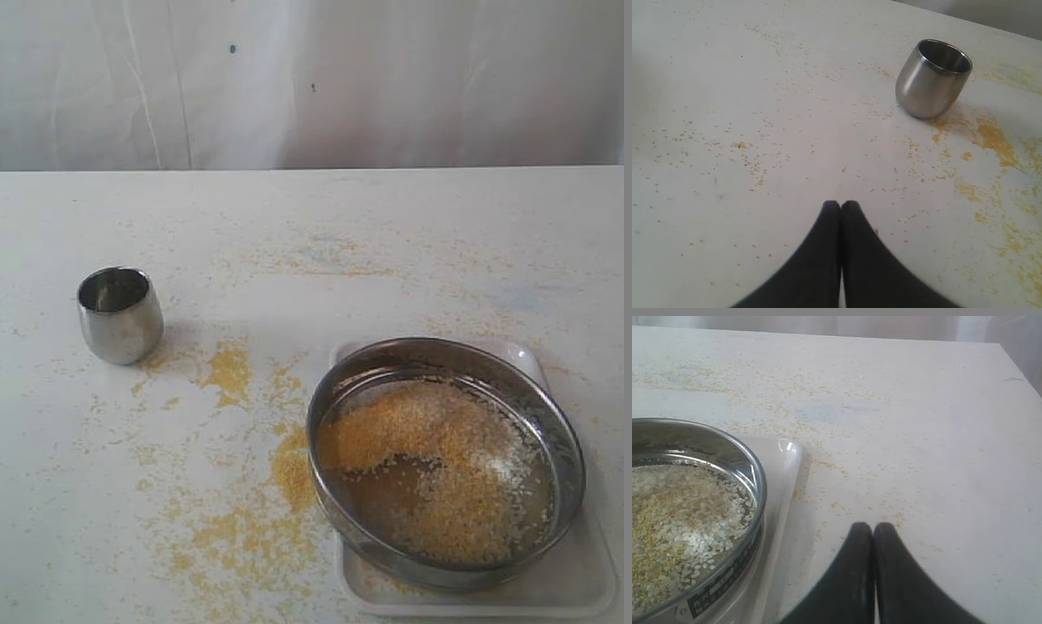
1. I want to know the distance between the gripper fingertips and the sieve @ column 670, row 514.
10.0 inches
